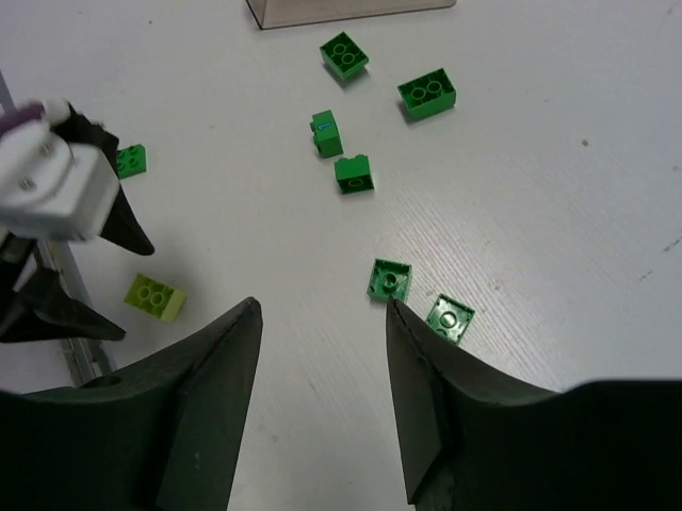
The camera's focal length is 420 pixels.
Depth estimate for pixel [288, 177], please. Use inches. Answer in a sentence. The depth of pixel [288, 177] is 16.7 inches.
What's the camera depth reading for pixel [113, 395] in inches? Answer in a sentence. The distance between the lens and pixel [113, 395] is 2.5 inches.
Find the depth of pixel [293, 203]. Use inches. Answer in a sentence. The camera is separated from pixel [293, 203] by 16.3 inches.
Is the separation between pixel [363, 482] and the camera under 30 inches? Yes
